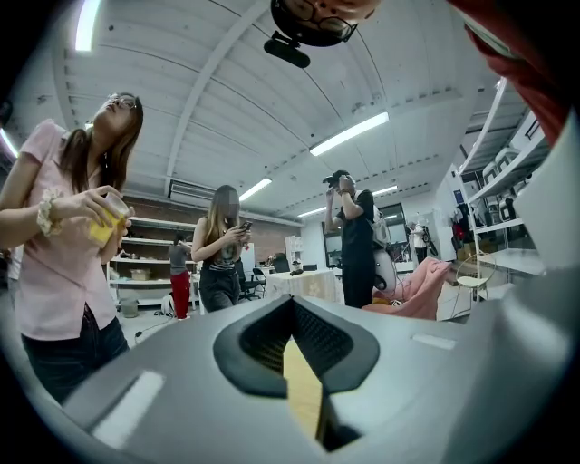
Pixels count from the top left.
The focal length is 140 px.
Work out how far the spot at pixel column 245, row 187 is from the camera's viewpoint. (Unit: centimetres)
Roughly 328.8 cm from the viewpoint.
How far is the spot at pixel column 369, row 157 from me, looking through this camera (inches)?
93.9 in or so.
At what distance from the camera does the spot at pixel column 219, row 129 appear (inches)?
That's 61.7 in.
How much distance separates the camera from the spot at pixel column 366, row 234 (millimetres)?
It's about 961 mm away.
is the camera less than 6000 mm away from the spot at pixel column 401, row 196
yes
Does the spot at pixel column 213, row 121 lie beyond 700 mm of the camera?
yes
